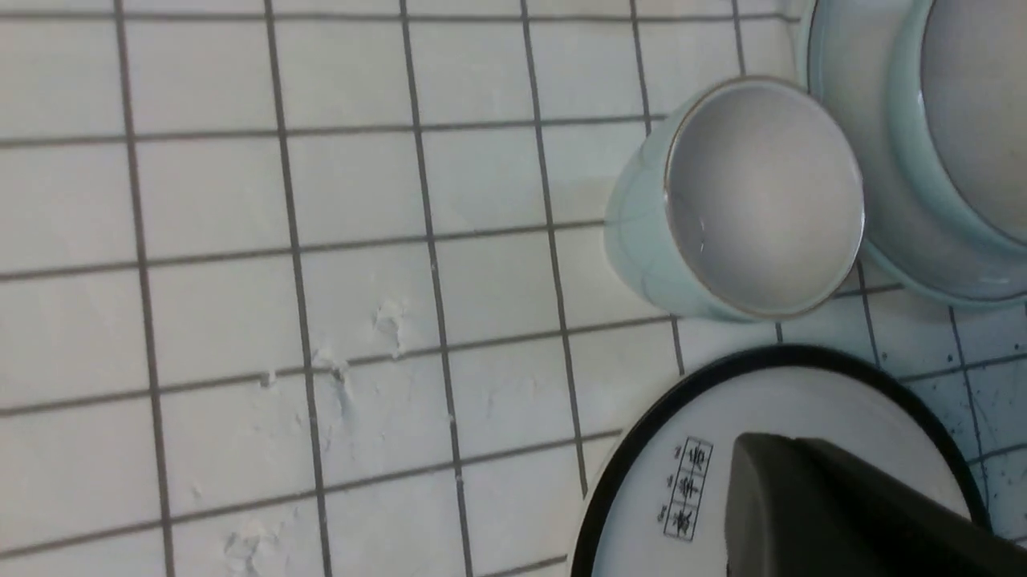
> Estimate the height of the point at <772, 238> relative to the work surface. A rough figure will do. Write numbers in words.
Fifty-six millimetres.
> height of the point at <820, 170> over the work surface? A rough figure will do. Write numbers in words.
Sixty-eight millimetres.
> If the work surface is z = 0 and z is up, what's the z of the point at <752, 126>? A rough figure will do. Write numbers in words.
Sixty-two millimetres.
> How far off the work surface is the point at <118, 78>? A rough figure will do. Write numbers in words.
Zero millimetres.
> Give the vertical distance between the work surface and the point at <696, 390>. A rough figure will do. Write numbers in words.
Twenty millimetres.
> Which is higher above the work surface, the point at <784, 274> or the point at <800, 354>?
The point at <784, 274>.
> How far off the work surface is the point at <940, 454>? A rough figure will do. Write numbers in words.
Twenty millimetres.
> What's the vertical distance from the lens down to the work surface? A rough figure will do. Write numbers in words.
Two hundred fifty-eight millimetres.
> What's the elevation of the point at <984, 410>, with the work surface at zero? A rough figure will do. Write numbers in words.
Zero millimetres.
